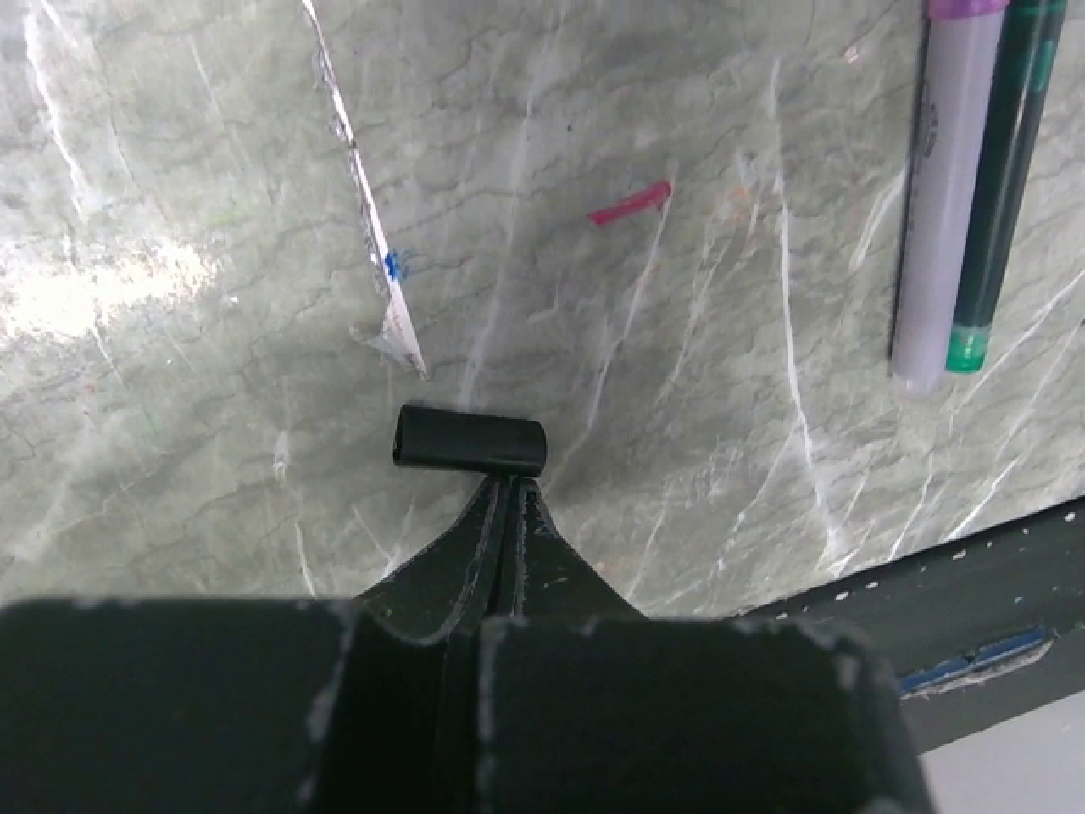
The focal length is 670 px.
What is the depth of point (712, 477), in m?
0.17
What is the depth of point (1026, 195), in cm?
14.8
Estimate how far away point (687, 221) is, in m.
0.13
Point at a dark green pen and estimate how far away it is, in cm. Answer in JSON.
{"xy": [1029, 29], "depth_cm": 12.0}
